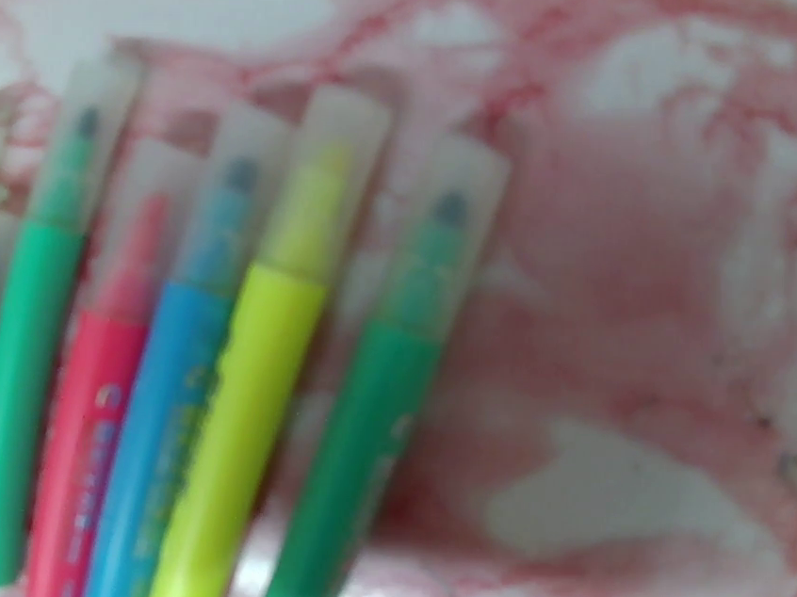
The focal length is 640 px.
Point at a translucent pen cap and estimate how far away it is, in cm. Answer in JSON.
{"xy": [339, 140], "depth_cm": 11.8}
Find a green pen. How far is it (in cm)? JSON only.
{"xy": [394, 364], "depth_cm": 11.1}
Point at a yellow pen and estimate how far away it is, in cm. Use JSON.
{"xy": [281, 300], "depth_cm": 11.2}
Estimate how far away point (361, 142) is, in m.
0.118
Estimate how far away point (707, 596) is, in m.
0.115
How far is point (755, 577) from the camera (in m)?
0.112
